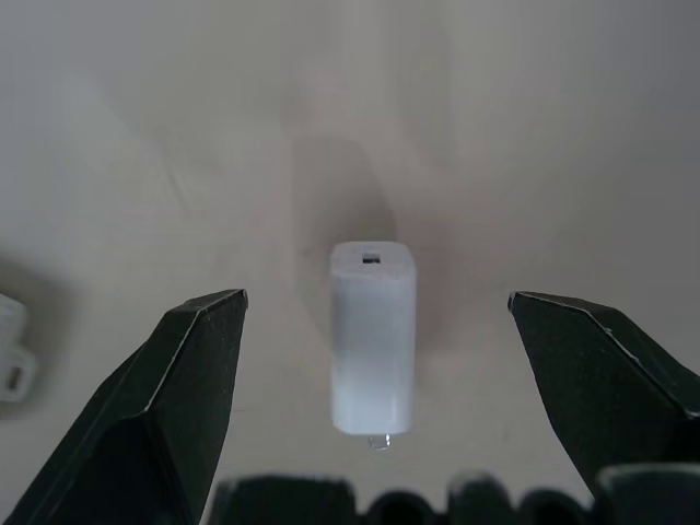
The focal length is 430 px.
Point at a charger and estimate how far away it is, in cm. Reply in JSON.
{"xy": [374, 339], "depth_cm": 11.5}
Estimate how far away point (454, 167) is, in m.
0.141
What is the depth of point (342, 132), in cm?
13.8
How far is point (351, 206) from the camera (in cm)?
14.4
